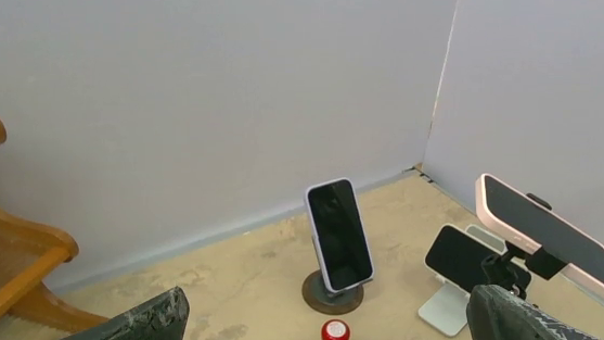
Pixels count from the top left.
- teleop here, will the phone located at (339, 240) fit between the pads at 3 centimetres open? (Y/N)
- N
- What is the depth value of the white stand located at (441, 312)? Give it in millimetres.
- 700 millimetres
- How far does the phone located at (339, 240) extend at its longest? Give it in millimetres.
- 149 millimetres
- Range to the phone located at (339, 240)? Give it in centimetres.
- 64.3 centimetres
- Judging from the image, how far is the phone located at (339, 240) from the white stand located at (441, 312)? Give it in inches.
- 7.7 inches
